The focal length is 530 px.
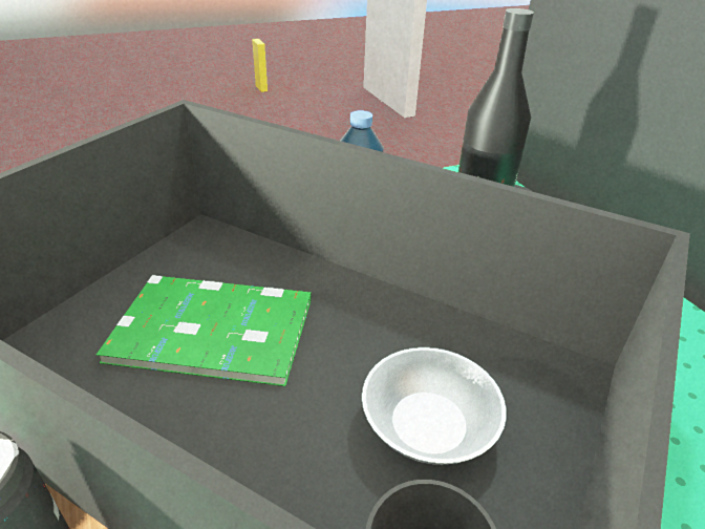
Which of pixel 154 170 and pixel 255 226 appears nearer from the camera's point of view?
pixel 154 170

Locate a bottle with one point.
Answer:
(500,109)

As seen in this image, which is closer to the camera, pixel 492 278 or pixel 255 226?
pixel 492 278

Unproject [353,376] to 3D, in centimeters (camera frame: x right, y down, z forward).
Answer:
(0.1, 11.5, 54.6)

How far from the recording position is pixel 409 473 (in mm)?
460

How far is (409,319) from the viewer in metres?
0.618

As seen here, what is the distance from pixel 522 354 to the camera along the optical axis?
0.579 m

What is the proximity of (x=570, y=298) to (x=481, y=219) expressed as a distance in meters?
0.123

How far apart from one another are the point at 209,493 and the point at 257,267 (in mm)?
439

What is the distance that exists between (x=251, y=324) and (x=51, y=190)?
0.254m

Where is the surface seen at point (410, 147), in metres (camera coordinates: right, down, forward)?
(0.301, -0.603, 2.750)

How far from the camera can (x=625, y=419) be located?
390 millimetres

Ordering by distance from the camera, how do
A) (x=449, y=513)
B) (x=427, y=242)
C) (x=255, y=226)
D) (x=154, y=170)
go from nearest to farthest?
(x=449, y=513), (x=427, y=242), (x=154, y=170), (x=255, y=226)

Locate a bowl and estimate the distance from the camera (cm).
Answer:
(433,405), 51.4 cm

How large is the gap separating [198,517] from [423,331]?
0.355 metres

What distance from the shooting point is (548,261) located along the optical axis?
545 millimetres

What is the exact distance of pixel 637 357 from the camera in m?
0.440

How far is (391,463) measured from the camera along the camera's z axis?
467mm

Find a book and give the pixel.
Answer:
(210,331)

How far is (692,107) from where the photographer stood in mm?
644
